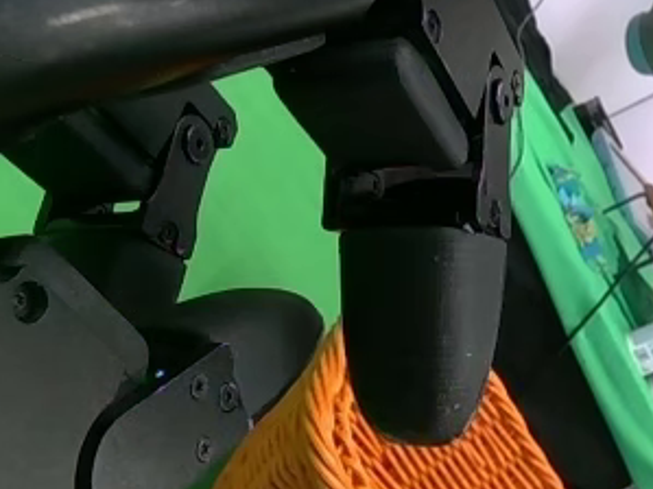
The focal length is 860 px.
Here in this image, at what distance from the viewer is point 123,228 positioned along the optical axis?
138 millimetres

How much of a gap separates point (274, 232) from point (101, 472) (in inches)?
15.53

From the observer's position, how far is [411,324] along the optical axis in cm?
12.2

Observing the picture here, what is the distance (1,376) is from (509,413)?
0.385 m

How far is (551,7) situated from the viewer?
176.0cm

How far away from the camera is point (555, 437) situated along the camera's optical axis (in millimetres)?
912

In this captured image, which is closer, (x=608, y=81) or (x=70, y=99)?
(x=70, y=99)

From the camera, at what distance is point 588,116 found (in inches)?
62.74

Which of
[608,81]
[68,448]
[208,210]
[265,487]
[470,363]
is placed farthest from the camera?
[608,81]

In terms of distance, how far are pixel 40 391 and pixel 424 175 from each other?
6.0 centimetres

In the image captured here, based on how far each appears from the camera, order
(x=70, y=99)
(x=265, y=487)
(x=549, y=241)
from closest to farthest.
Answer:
(x=70, y=99) → (x=265, y=487) → (x=549, y=241)

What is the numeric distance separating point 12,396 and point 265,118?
0.475m

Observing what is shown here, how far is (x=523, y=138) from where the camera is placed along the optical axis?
889mm

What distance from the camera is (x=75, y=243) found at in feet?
0.446

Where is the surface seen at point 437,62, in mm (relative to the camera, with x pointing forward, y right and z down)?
(113, 15, -24)

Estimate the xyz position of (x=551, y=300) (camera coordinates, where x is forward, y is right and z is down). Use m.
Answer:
(0.867, 0.233, 0.057)

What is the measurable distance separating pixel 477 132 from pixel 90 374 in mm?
62

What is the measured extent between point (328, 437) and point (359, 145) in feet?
0.558

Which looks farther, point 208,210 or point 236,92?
point 236,92

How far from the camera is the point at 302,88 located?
0.379 feet

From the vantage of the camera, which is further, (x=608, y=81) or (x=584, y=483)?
(x=608, y=81)

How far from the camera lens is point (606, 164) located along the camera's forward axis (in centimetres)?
151.2

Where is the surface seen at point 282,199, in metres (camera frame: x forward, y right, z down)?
(0.523, -0.026, -0.027)
